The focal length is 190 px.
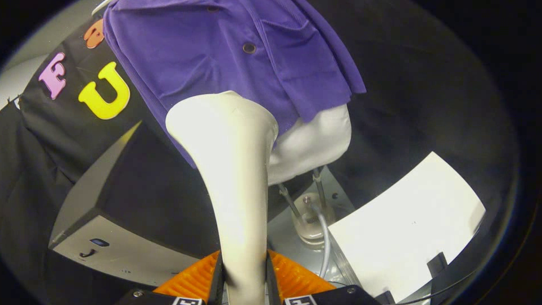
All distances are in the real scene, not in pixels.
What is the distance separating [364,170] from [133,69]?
3.675 feet

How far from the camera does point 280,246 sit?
3.416 ft

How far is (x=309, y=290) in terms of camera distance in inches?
2.72

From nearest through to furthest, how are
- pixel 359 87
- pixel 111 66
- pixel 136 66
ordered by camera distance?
1. pixel 136 66
2. pixel 359 87
3. pixel 111 66

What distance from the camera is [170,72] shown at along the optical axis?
26.9 centimetres

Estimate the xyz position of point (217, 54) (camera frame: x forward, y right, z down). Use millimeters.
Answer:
(270, -82, -200)

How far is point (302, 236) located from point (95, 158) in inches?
50.82

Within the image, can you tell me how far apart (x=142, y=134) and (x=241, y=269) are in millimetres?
420

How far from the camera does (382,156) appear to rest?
80.5 cm

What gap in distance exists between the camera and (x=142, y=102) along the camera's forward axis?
0.72 meters

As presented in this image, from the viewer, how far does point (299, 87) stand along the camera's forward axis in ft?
1.00

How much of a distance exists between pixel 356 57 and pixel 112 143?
4.164ft

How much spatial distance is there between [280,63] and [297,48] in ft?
0.15

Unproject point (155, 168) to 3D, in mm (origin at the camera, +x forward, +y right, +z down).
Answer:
(366, -265, 37)

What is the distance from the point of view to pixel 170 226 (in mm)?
321

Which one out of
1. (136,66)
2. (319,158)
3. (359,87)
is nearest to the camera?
(136,66)

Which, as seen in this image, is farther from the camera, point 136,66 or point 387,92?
point 387,92

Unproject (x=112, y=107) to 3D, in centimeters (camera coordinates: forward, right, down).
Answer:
(66.1, -78.0, -30.2)

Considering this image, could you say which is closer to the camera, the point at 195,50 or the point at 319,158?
the point at 195,50

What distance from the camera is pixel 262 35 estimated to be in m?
0.24

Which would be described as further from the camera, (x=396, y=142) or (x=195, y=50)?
(x=396, y=142)

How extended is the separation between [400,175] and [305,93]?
74.6cm

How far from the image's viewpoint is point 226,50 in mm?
265
